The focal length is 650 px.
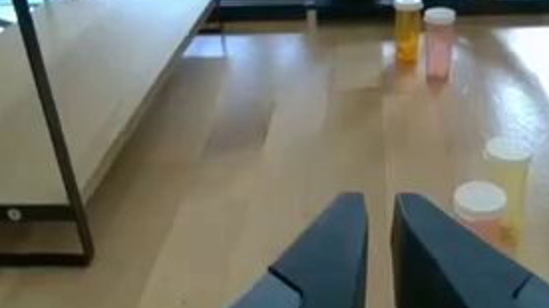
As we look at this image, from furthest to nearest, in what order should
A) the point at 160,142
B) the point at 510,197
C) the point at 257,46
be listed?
the point at 257,46
the point at 160,142
the point at 510,197

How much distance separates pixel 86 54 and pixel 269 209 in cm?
25.9

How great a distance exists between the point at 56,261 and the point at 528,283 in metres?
0.38

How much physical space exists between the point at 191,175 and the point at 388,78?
229 mm

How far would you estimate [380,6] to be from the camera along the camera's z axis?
2.458 ft

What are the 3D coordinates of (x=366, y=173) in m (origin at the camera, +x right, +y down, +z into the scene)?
(0.068, 0.014, 0.467)

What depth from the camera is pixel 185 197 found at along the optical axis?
46.3 cm

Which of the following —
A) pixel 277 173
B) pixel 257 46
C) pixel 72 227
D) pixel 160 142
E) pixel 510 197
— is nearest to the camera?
pixel 510 197

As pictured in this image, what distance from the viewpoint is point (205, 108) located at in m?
0.59

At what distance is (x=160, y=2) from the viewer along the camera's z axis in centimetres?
72.2

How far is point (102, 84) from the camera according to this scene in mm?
532

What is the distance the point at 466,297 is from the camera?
0.07 m

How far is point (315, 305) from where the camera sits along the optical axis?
67 mm

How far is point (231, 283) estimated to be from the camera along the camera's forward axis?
38.3 centimetres

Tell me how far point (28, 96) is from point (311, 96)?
0.778 feet

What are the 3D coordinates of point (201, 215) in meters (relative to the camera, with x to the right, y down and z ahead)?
(-0.048, 0.041, 0.442)

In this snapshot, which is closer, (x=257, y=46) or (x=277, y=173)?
(x=277, y=173)

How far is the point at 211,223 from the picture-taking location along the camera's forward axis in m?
0.43

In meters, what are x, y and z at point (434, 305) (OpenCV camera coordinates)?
(0.019, 0.018, 0.078)

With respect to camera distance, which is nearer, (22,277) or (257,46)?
(22,277)

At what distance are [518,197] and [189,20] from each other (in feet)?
1.29

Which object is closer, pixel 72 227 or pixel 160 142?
pixel 72 227

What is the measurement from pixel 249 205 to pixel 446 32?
27.2 centimetres
